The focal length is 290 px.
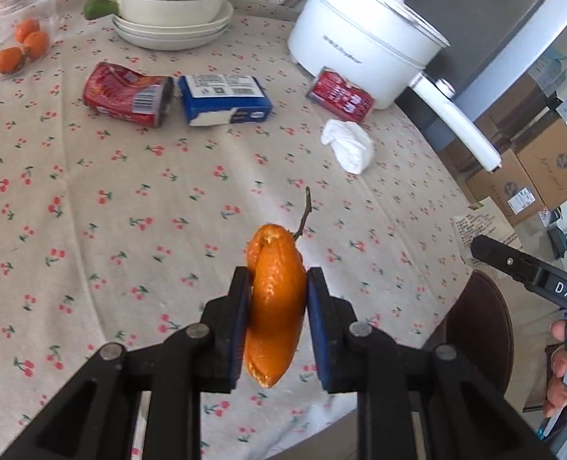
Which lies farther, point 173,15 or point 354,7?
point 354,7

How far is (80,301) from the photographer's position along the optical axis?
159mm

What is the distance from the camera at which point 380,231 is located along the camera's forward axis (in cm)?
29.9

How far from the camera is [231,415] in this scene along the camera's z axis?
0.171 m

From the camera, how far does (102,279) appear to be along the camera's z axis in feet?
0.570

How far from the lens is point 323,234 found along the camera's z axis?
0.865ft

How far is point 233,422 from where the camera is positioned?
16.9cm

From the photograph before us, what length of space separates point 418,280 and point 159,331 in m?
0.258

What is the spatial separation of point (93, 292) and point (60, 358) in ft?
0.186

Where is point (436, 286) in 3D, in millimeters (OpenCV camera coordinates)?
(177, 69, 296)

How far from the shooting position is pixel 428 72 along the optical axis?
518 mm

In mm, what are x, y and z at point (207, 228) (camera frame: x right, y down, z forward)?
(-62, -1, 229)

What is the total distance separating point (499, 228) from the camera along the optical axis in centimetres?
18.5

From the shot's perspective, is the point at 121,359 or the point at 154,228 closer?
the point at 121,359

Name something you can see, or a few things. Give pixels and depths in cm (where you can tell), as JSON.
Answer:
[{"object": "cherry-print cloth", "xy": [57, 201], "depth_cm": 17.6}, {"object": "thin stem", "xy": [308, 205]}]

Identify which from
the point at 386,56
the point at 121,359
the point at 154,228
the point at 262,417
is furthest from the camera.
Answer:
the point at 386,56

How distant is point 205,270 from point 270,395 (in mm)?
109

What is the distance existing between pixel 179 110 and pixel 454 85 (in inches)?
21.94
